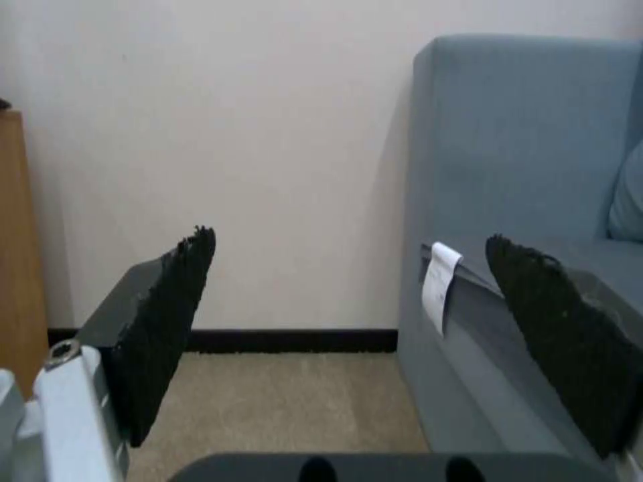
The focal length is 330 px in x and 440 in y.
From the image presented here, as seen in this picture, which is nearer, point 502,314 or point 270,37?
point 502,314

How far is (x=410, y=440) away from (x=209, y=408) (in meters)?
0.410

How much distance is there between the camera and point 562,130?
2.113 feet

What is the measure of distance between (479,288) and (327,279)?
485mm

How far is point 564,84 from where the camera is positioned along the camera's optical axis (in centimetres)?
64.1

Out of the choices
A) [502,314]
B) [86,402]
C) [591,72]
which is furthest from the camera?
[591,72]

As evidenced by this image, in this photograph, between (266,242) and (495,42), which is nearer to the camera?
(495,42)

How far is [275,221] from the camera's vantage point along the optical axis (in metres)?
0.820

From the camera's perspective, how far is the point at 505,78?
25.32 inches

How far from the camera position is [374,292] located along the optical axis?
86.6 centimetres

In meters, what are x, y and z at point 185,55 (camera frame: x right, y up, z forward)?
(-0.318, 0.324, 0.750)

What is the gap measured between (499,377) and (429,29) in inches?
25.59

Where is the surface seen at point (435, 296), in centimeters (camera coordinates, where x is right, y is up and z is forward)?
(17.2, -6.2, 50.0)

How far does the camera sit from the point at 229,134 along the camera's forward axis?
0.782m

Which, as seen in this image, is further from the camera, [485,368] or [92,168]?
[92,168]

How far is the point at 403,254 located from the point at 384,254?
0.162 ft

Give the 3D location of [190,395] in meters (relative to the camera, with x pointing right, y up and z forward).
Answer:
(-0.291, -0.252, 0.712)

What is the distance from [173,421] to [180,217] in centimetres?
35.4

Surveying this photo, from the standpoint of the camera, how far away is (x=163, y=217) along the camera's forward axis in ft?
2.618

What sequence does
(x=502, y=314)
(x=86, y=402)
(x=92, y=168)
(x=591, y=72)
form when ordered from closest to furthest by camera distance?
1. (x=86, y=402)
2. (x=502, y=314)
3. (x=591, y=72)
4. (x=92, y=168)

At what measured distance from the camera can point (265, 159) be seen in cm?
79.6

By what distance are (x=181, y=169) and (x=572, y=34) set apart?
984 millimetres

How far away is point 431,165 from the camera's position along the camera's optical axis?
0.663m
